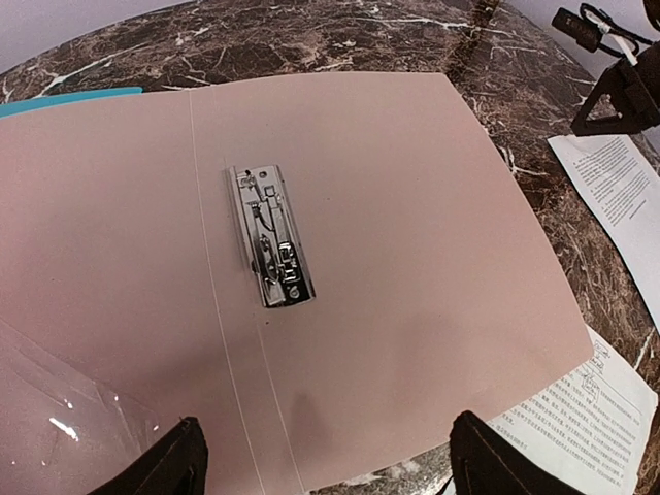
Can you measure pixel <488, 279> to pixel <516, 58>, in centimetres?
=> Somewhere around 36.1 centimetres.
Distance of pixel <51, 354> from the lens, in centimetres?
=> Somewhere near 16.5 centimetres.
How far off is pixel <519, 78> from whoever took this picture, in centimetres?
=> Looks like 36.1 centimetres.
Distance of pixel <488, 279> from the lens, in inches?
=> That's 8.9 inches.
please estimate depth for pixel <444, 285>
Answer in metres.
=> Looks like 0.221 metres.
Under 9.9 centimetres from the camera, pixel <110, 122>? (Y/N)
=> N
